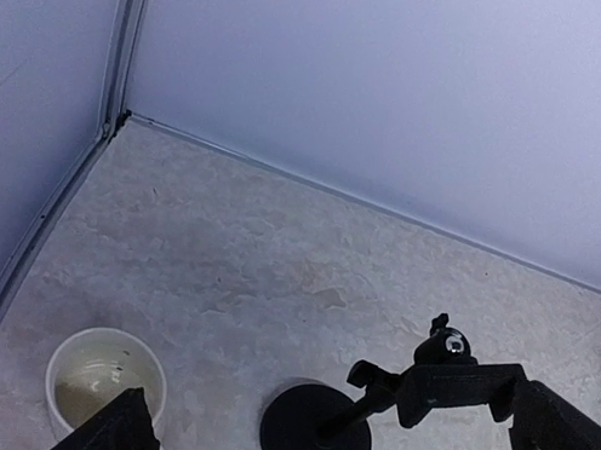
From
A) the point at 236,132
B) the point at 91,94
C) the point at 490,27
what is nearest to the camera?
the point at 490,27

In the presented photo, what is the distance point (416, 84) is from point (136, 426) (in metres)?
0.55

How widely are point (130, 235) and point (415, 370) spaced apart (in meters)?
0.36

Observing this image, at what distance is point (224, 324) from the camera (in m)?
0.43

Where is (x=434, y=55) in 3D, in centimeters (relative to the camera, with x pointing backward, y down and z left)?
(-51.1, -22.3, -17.4)

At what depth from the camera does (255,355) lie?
1.393 ft

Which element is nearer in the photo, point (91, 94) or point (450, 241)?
point (91, 94)

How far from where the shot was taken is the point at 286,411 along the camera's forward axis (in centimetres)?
38.0

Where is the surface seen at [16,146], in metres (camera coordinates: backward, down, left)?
(-0.353, -0.072, 0.281)

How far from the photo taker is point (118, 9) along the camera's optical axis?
460 mm

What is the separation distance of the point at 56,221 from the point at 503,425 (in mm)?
597

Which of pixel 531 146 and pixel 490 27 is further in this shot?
pixel 531 146

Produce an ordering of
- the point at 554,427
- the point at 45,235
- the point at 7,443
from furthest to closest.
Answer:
the point at 45,235
the point at 7,443
the point at 554,427

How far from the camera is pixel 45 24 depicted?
0.31 m

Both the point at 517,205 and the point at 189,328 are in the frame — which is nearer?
the point at 189,328

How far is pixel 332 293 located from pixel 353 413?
21.2 centimetres

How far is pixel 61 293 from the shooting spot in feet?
1.25

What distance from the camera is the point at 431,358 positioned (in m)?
0.24

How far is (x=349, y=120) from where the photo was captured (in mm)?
594

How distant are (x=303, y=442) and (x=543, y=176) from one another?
554 millimetres

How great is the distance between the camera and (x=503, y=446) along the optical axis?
445mm

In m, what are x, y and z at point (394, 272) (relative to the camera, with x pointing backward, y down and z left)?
(-0.584, 0.067, -0.130)

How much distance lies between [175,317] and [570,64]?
60.3 cm
